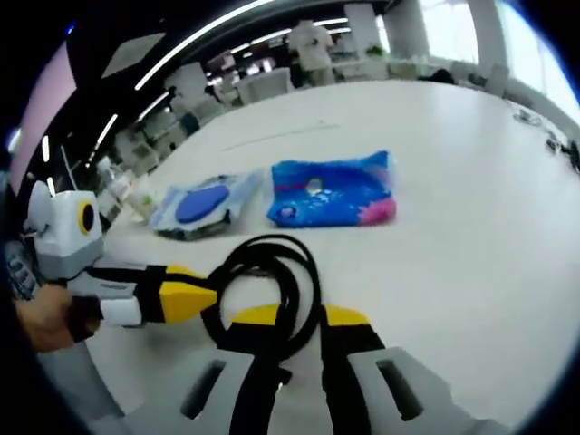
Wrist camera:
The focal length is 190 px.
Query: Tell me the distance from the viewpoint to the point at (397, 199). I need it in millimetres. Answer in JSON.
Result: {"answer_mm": 180}
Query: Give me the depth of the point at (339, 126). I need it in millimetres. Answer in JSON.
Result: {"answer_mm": 341}
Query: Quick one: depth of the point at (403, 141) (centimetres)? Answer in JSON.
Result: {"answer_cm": 25.1}
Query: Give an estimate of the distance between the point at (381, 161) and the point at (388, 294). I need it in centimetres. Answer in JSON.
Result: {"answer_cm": 12.4}
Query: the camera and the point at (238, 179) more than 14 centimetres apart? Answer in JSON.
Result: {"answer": true}
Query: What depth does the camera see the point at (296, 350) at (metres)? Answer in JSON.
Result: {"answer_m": 0.109}
